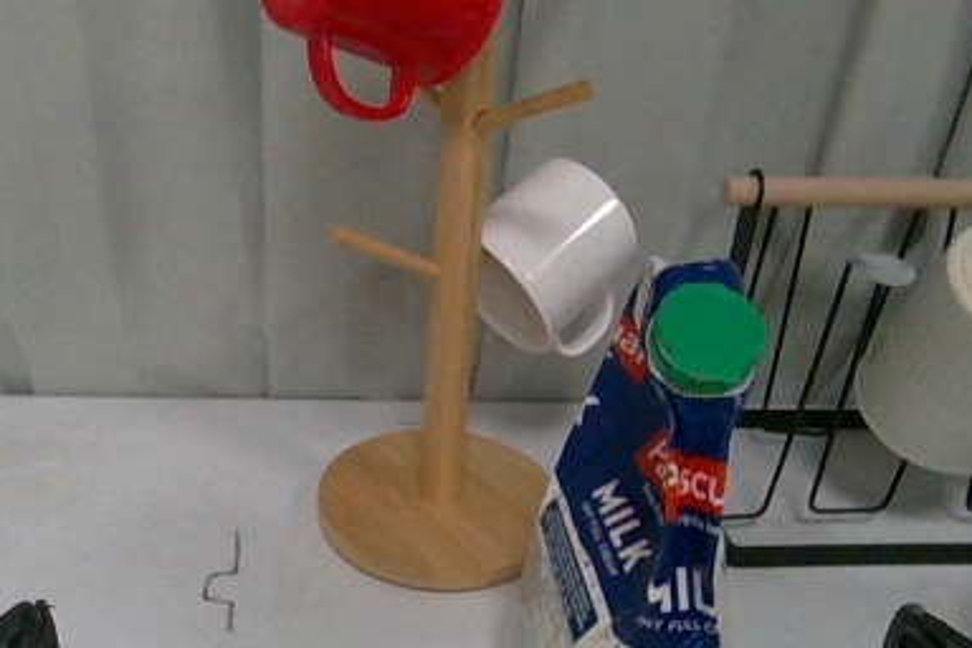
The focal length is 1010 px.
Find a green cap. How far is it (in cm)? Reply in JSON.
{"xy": [710, 332], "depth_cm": 28.2}
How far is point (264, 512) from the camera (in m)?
0.541
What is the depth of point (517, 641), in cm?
38.7
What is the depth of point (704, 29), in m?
0.482
